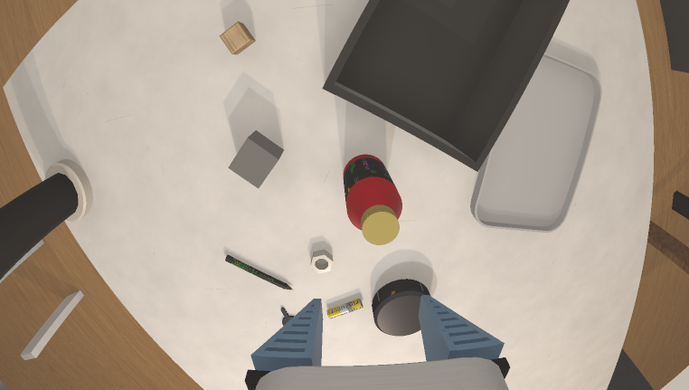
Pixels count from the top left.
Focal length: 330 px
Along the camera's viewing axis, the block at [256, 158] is 32.1 centimeters out.
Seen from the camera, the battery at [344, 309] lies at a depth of 43.3 centimeters.
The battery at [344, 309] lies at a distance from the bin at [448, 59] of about 34.3 centimeters.
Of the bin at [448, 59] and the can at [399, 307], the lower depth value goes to the bin.
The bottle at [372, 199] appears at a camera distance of 26.9 centimeters.
